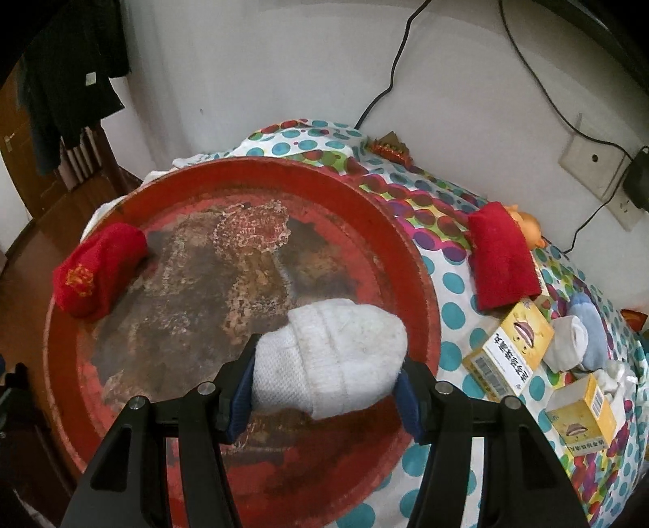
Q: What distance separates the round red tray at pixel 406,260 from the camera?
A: Roughly 18.1 centimeters.
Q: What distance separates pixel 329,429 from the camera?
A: Roughly 13.6 centimeters.
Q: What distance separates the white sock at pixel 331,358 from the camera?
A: Roughly 9.4 centimeters.
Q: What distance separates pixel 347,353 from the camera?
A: Roughly 9.4 centimeters.
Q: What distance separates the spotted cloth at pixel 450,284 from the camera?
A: Roughly 20.8 centimeters.
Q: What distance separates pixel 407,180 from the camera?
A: Roughly 30.0 centimeters.
